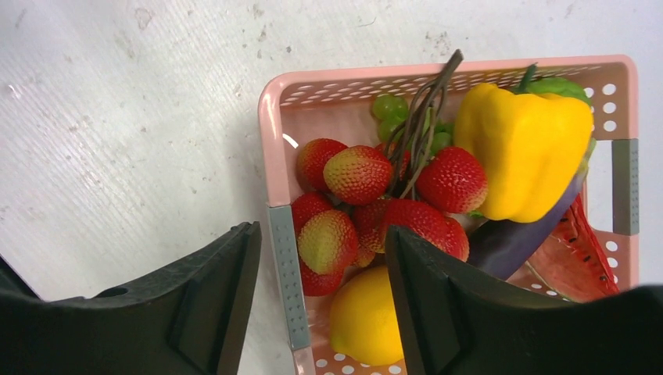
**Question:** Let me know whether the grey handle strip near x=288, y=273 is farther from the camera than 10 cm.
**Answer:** yes

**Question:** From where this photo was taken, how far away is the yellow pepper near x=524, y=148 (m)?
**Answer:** I'd say 0.198 m.

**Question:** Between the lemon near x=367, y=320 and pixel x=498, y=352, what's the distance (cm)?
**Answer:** I'd say 17.3 cm.

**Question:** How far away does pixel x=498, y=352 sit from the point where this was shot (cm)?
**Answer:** Around 5.7 cm.

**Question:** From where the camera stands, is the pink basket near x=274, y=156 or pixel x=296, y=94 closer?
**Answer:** The pink basket near x=274, y=156, it seems.

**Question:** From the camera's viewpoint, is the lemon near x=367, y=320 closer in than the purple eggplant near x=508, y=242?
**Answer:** yes

